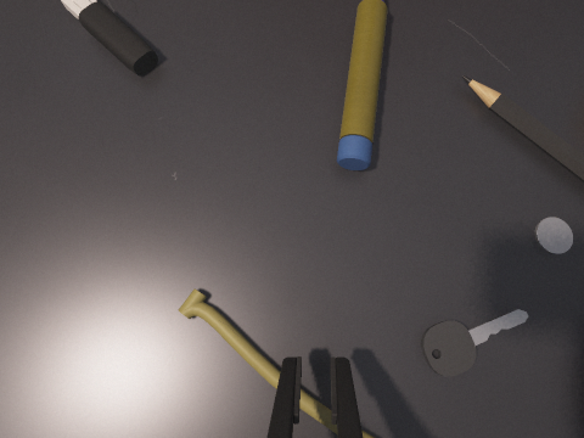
What distance is the marker at pixel (363, 86) from the camera at?
~19.3 centimetres
Compute the norm of the vector from the coin at pixel (554, 235) to the marker at pixel (363, 86).
~11.5 centimetres
Please compute the straight-line distance between the plug at pixel (113, 34) and the key at pixel (461, 342).
~21.0 centimetres
What's the camera's distance to the plug at pixel (113, 34)?
~20.2 centimetres
Camera distance of the key at pixel (461, 342)?
~17.4 centimetres
what's the real distance the point at (559, 282) to the point at (405, 184)
~8.4 centimetres
Length of the straight line joining the point at (72, 280) and the point at (260, 94)?
~11.9 centimetres
